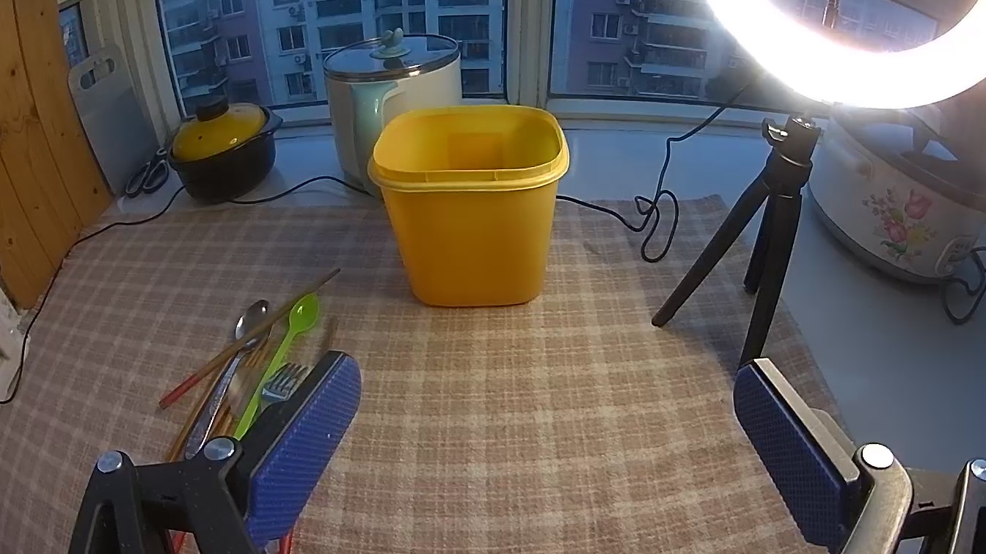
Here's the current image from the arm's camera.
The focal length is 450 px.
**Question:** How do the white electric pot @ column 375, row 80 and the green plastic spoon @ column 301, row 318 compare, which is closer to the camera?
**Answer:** The green plastic spoon.

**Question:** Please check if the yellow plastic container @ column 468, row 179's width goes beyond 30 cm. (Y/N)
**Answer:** N.

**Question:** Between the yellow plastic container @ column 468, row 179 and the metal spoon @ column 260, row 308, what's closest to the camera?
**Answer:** The yellow plastic container.

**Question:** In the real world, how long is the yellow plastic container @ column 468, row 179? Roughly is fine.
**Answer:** 17 cm.

